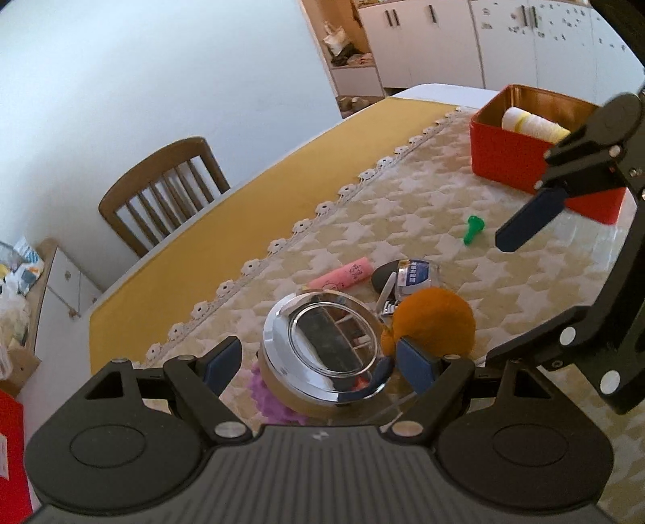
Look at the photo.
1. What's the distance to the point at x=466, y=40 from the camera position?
1.40 metres
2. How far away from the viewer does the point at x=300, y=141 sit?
1.23 metres
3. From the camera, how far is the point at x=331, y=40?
2.32 metres
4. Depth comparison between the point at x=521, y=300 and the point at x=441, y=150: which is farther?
the point at x=441, y=150
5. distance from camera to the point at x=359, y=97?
2.49 metres
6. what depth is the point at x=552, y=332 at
0.08 metres
